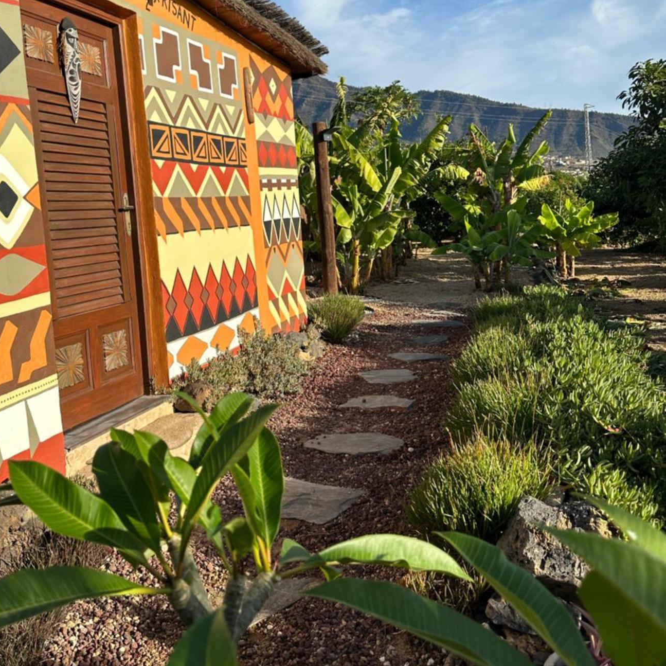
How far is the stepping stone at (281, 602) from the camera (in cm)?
303.3
